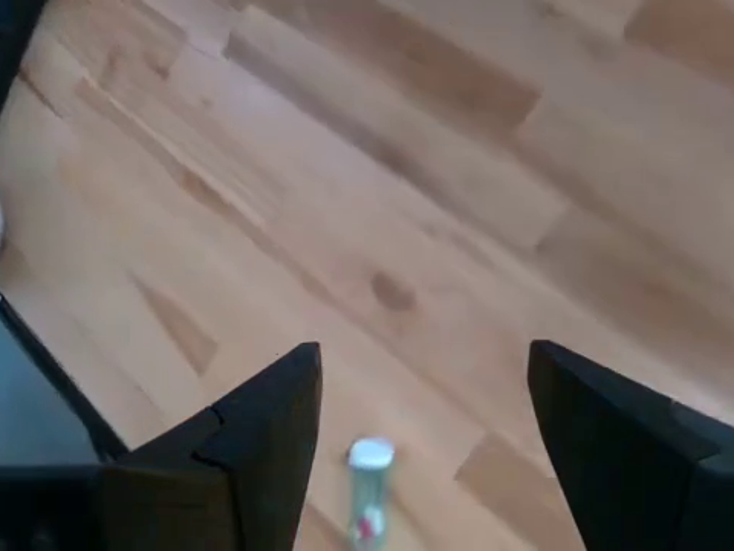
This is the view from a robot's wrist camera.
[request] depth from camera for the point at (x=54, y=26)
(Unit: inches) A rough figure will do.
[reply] 18 in
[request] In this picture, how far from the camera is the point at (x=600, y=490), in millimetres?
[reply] 77 mm
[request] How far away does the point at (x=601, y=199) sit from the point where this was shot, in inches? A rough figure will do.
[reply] 11 in
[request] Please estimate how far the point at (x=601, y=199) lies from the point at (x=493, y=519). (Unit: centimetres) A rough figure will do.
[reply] 20 cm
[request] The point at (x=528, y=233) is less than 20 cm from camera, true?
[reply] Nope
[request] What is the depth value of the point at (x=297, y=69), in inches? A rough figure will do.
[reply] 14 in
